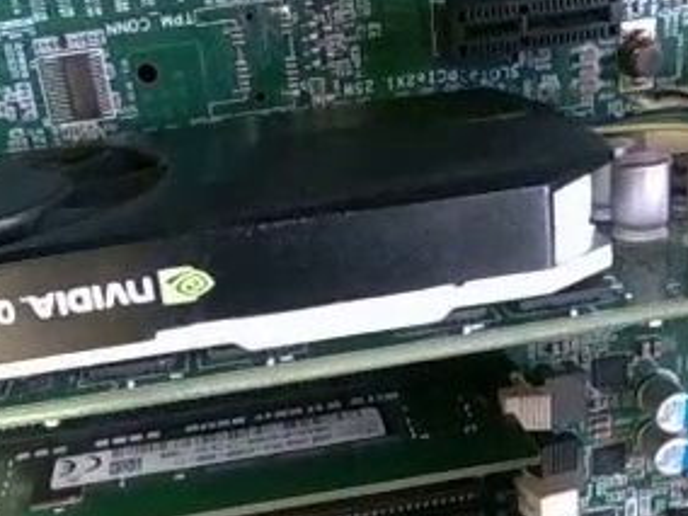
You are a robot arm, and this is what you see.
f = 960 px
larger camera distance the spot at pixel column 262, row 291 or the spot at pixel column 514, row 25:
spot at pixel column 514, row 25
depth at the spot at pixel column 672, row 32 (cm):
15.9
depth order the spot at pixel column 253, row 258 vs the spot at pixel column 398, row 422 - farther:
spot at pixel column 398, row 422
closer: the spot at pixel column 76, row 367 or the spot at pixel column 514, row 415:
spot at pixel column 76, row 367
